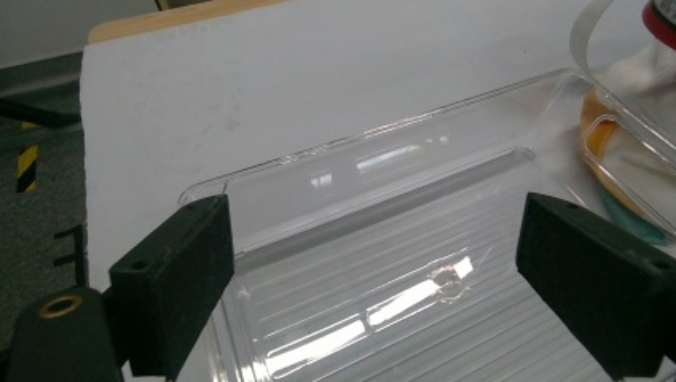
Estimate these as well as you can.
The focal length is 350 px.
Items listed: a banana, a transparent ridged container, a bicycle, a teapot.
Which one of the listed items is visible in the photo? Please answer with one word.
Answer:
Container
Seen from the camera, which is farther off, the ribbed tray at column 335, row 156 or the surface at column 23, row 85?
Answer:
The surface at column 23, row 85
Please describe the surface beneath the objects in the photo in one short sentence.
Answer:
The objects rest on a white tabletop.
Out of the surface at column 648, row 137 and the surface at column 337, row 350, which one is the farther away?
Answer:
The surface at column 648, row 137
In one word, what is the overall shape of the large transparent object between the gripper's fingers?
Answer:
Rectangular
